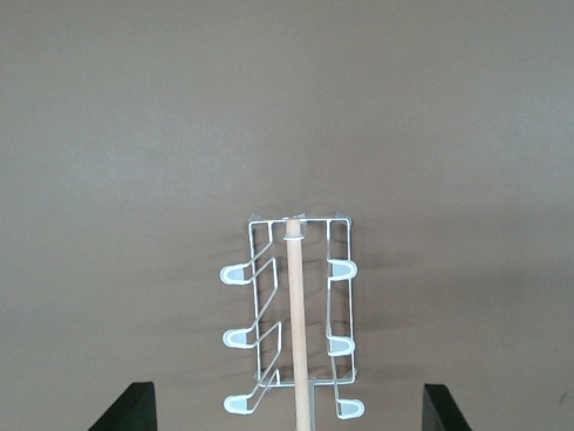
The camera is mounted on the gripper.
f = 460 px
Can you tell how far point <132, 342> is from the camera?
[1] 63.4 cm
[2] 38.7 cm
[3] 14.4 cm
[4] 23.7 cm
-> 1
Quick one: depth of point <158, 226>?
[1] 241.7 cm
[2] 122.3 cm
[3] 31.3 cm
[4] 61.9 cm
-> 4
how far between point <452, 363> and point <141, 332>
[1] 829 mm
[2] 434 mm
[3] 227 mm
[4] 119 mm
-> 2
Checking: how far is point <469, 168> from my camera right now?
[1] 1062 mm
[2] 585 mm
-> 2
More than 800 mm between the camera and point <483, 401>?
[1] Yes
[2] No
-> 2
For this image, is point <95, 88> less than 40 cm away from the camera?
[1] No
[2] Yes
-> 1
